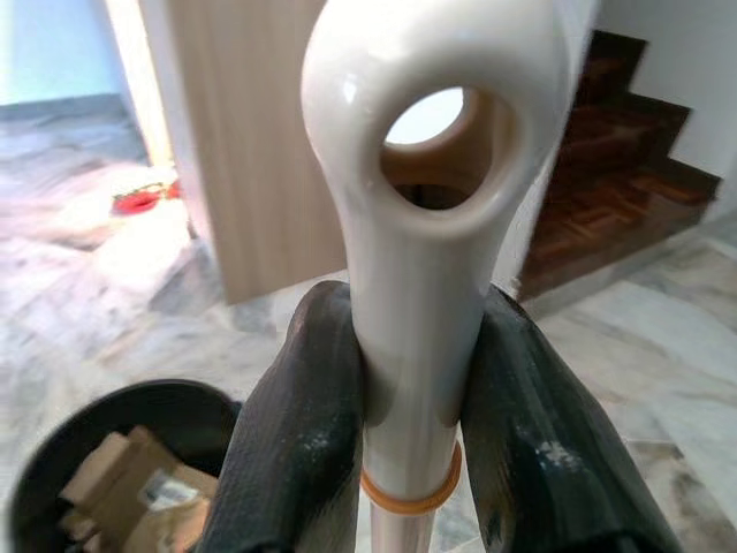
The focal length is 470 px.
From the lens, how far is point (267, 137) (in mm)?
1072

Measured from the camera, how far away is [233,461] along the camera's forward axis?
6.4 centimetres

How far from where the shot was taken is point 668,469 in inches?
36.23

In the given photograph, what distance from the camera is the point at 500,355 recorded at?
7.0 cm

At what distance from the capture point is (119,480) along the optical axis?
0.71 m

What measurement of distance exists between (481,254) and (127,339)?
1268 millimetres

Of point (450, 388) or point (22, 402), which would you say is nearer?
point (450, 388)

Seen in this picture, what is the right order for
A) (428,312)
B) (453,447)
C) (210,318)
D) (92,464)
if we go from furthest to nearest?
(210,318)
(92,464)
(453,447)
(428,312)

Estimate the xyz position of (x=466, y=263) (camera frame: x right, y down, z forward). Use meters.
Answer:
(0.012, -0.002, 0.062)

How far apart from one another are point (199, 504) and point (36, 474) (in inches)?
9.35

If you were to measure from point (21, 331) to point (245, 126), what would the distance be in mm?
773

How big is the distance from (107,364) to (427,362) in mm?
1210

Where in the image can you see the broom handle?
(432, 232)

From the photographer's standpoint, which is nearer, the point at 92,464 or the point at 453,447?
the point at 453,447

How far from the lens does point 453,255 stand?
6.1cm

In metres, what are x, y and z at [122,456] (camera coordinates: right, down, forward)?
(-0.381, 0.275, 0.713)

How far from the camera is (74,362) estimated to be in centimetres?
109.5

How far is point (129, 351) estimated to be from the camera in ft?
3.68
